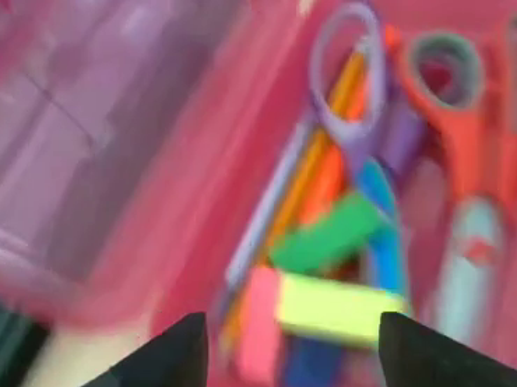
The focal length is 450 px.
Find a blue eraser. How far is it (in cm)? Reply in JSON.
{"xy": [312, 370], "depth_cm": 17.7}
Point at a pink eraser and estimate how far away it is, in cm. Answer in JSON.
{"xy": [259, 351], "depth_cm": 17.9}
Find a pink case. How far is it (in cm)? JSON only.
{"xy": [23, 173], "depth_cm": 22.1}
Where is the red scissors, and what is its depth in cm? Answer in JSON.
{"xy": [492, 152], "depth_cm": 18.3}
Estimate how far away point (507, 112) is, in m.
0.18
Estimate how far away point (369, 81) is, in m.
0.22
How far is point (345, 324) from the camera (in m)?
0.17
